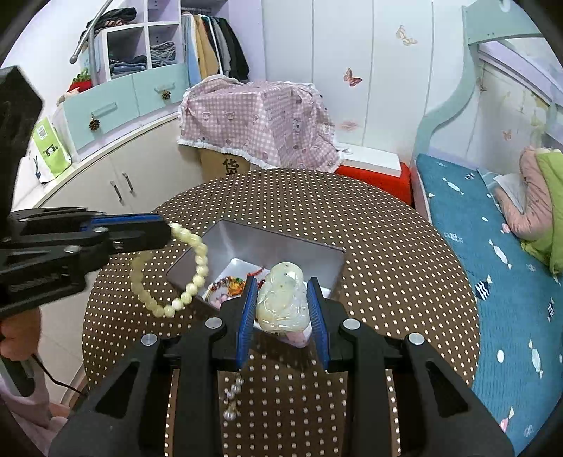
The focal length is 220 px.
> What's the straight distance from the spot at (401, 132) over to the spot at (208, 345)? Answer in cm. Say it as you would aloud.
One hundred sixty centimetres
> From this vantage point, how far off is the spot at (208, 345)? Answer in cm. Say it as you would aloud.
Seven centimetres
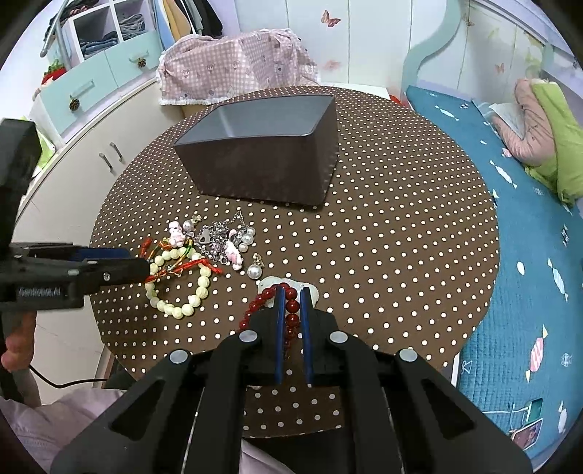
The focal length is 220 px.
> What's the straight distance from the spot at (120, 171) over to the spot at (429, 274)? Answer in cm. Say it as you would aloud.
One hundred nine centimetres
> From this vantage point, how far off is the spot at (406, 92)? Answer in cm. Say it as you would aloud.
One hundred nine centimetres
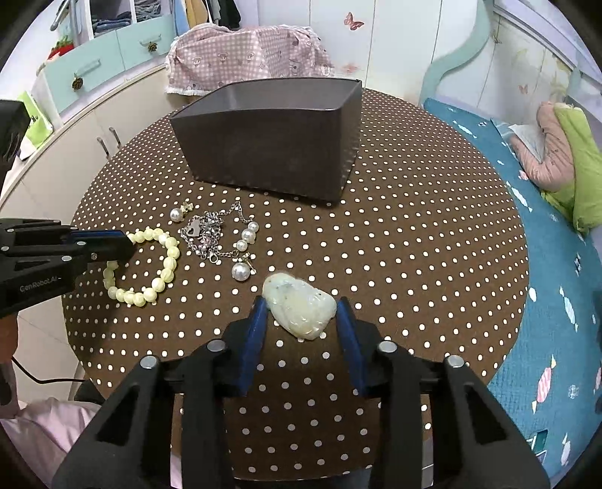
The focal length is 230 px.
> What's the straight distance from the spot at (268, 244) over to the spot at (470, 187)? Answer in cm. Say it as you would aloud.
Twenty-two centimetres
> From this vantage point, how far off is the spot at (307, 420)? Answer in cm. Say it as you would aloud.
Nine centimetres
